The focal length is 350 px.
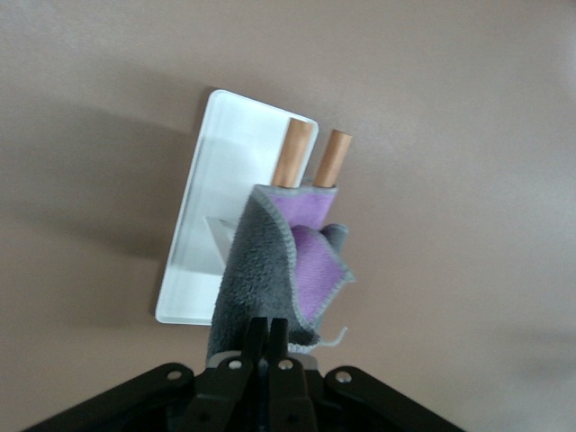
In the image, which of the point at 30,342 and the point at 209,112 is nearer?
the point at 209,112

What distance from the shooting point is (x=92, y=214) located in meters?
0.303

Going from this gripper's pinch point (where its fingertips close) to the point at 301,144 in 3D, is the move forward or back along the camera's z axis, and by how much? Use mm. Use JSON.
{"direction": "forward", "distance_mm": 41}

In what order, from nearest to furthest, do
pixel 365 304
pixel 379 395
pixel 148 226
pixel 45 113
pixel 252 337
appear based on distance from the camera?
pixel 379 395 < pixel 252 337 < pixel 45 113 < pixel 148 226 < pixel 365 304

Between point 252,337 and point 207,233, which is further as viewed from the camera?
point 207,233

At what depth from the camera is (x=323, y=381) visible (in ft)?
0.378

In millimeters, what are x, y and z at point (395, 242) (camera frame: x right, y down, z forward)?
(133, 29, 444)

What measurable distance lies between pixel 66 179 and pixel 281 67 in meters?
0.206

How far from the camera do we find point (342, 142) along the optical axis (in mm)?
243

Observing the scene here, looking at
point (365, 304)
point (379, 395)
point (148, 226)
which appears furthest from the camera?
point (365, 304)

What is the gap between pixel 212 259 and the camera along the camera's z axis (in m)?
0.360

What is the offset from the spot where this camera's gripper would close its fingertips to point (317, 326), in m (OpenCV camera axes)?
(0.026, -0.001, 0.037)

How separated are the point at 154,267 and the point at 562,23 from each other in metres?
0.525

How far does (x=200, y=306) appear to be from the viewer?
1.238 feet

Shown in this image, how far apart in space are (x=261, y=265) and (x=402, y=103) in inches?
11.15

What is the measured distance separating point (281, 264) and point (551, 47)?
17.82 inches

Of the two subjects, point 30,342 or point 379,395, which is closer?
point 379,395

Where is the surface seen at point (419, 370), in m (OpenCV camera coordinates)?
(0.216, 0.252, 0.579)

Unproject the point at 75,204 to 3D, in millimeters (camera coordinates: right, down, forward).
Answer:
(-184, -13, 295)

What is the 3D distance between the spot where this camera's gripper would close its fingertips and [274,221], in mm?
61

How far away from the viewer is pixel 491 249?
0.520 m

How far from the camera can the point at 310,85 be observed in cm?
32.6

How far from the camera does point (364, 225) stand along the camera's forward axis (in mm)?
415

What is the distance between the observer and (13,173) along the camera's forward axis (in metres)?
0.270

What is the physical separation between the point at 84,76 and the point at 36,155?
7.3cm

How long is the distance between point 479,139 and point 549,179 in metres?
0.168

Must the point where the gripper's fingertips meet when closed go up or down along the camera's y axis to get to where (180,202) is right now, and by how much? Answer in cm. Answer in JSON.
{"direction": "up", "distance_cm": 7.9}
